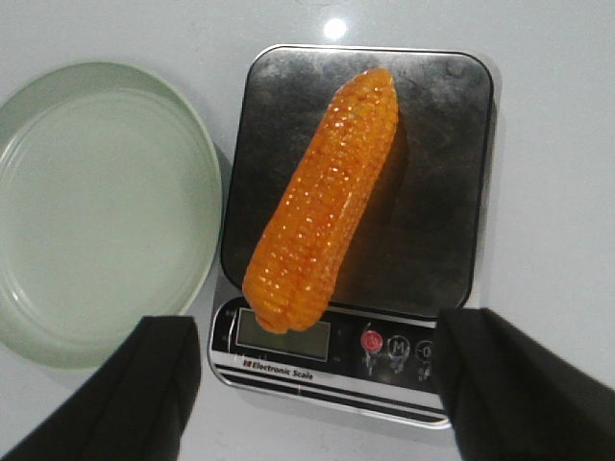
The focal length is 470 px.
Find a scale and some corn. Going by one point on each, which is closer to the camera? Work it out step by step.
Scale: pixel (361, 360), depth ≈ 25.9 cm
Corn: pixel (293, 268), depth ≈ 21.8 cm
Depths: 21.8 < 25.9
Closer to the camera: corn
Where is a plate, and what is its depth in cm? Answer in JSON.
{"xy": [111, 186], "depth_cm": 32.6}
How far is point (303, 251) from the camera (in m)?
0.219
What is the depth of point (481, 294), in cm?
27.1
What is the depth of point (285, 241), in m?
0.221
